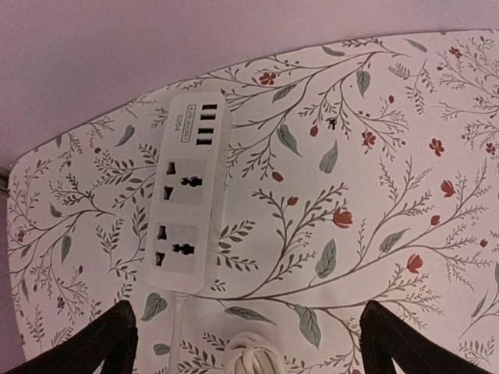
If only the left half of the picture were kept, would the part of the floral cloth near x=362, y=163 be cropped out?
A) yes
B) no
A
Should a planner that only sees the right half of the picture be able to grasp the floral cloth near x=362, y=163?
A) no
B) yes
B
